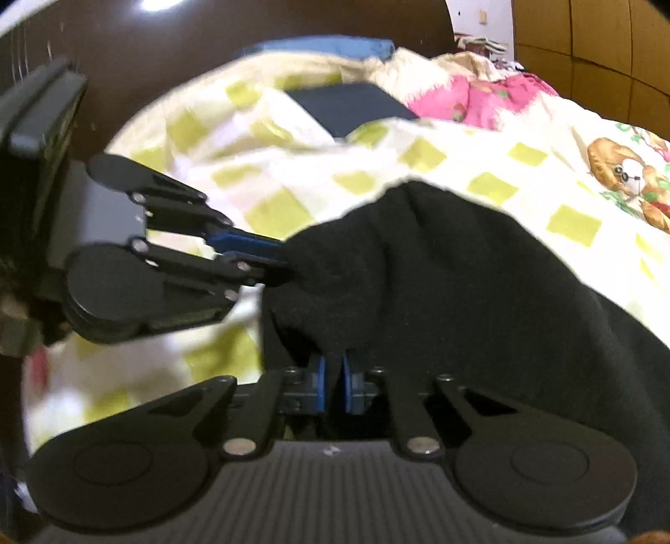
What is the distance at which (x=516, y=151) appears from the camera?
352 millimetres

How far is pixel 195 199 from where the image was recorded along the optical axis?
0.180 metres

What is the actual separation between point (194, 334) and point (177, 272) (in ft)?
0.360

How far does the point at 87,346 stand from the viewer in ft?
0.734

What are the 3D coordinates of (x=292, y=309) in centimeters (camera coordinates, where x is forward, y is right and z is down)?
(16.1, -2.0, 1.3)

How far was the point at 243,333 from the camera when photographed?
22.3 cm

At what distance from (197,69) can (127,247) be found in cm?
67.4

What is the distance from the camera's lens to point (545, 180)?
300 millimetres

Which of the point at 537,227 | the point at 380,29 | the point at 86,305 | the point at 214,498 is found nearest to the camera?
the point at 214,498

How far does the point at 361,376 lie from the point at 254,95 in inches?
19.07

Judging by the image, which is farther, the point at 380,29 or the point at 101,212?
the point at 380,29

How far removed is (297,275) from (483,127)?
484 millimetres

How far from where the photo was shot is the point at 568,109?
1.674ft

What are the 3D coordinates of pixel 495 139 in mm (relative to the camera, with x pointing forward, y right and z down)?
(381, 247, -217)

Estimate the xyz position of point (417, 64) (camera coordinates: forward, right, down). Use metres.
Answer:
(0.606, 0.217, -0.545)

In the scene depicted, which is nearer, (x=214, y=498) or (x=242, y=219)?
(x=214, y=498)

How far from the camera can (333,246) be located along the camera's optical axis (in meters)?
0.184

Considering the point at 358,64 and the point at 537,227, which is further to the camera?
the point at 358,64

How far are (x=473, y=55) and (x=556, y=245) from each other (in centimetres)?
96.7

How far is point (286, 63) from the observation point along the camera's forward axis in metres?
0.465

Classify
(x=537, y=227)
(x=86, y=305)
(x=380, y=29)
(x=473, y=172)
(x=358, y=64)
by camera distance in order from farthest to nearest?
(x=380, y=29), (x=358, y=64), (x=473, y=172), (x=537, y=227), (x=86, y=305)

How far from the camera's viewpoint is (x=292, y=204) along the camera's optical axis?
1.022 ft

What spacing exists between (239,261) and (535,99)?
85.2 cm
